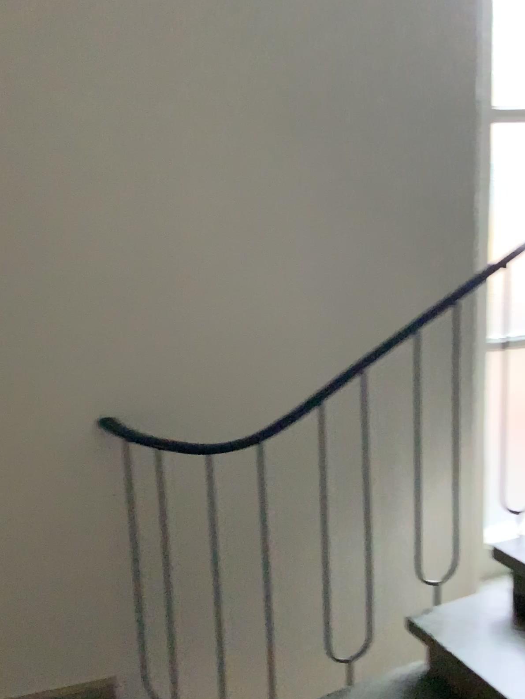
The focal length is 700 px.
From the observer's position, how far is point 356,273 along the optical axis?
2259 millimetres

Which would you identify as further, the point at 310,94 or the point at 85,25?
the point at 310,94

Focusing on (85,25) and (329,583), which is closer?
(85,25)

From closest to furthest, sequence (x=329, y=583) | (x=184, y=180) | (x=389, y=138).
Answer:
(x=184, y=180), (x=389, y=138), (x=329, y=583)

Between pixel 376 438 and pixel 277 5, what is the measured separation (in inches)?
54.4

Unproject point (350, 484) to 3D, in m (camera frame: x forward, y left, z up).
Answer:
(2.38, -0.29, -0.46)

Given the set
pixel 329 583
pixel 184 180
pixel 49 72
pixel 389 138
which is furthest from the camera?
pixel 329 583

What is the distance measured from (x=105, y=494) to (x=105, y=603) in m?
0.36

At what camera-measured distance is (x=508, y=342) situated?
82.9 inches

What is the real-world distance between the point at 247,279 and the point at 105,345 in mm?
471

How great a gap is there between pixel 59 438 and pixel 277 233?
0.90 m

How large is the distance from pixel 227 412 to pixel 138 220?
0.65 m

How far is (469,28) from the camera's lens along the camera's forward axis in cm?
222

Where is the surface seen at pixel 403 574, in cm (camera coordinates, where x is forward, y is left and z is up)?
(251, -50, -80)

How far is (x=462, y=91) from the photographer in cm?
225

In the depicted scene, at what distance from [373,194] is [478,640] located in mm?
1346

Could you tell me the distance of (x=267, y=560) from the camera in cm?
233

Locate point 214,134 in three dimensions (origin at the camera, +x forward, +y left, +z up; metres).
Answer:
(2.05, 0.14, 0.63)

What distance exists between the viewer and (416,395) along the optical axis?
239 cm

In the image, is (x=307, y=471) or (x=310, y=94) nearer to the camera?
(x=310, y=94)

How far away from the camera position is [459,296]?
2.36 meters

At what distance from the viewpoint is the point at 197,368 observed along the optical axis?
7.08 ft

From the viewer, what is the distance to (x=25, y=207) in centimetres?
193
